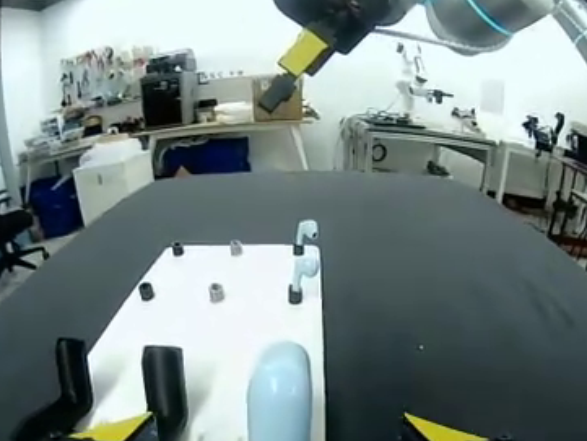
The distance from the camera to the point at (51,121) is 113.0 inches.
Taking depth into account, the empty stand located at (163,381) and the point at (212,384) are 1.7 inches apart.
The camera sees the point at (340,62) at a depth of 110.4 inches.
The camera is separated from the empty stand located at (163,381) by 5.4 inches.
